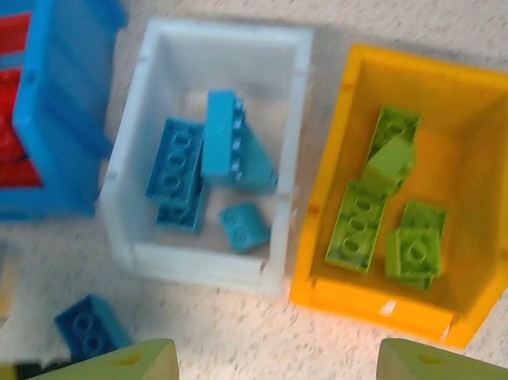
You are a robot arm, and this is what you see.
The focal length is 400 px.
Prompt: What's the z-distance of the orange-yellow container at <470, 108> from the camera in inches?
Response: 11.5 in.

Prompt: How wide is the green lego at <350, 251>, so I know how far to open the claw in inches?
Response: 1.2 in.

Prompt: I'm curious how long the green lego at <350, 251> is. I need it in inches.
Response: 2.2 in.

